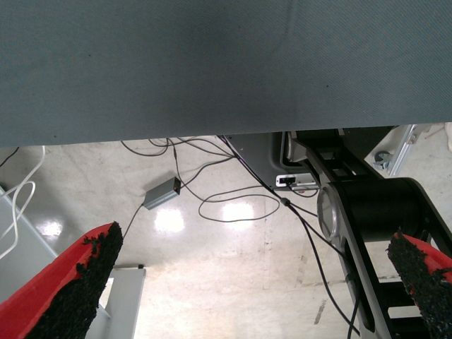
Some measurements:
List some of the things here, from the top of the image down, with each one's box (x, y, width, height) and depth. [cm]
gray fabric panel: [0, 0, 452, 146], 16.8 cm
gray power adapter: [143, 177, 38, 33], 118.4 cm

